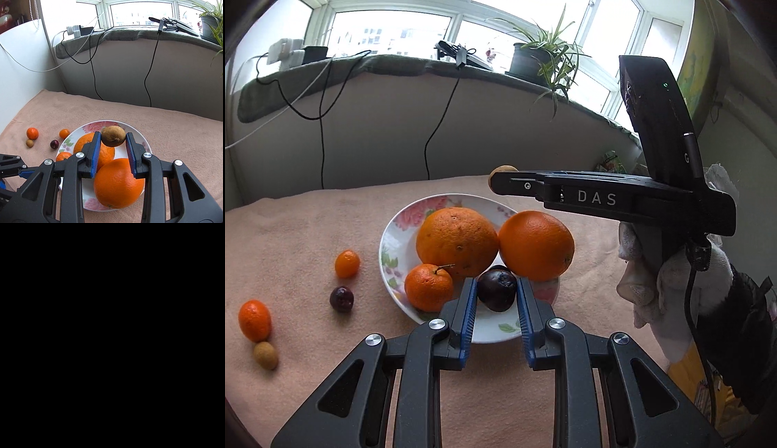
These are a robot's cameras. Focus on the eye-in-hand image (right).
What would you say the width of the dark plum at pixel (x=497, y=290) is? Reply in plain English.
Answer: The real width of the dark plum at pixel (x=497, y=290) is roughly 2.4 cm.
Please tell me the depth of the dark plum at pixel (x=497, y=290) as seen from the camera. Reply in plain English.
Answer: Along the camera's viewing axis, the dark plum at pixel (x=497, y=290) is 11.0 cm out.
